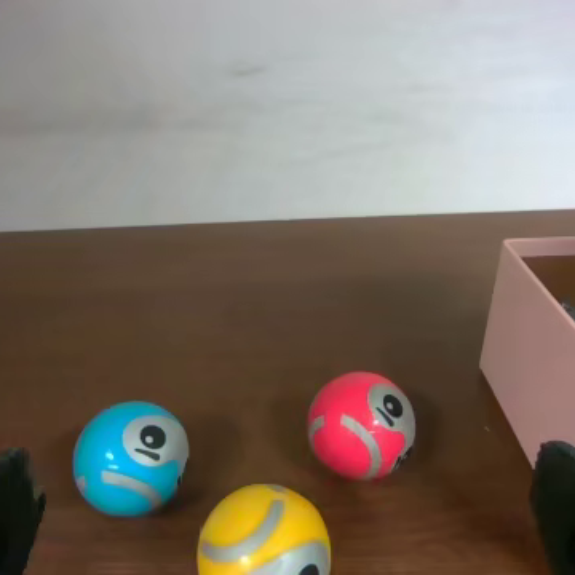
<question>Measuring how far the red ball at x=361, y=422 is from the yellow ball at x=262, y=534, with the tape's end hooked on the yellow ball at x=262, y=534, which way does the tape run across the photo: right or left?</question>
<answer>right</answer>
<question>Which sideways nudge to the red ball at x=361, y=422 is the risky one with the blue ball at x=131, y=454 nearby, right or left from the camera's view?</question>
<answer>left</answer>
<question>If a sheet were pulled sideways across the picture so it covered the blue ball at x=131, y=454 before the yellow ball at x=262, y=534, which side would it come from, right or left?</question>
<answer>left</answer>
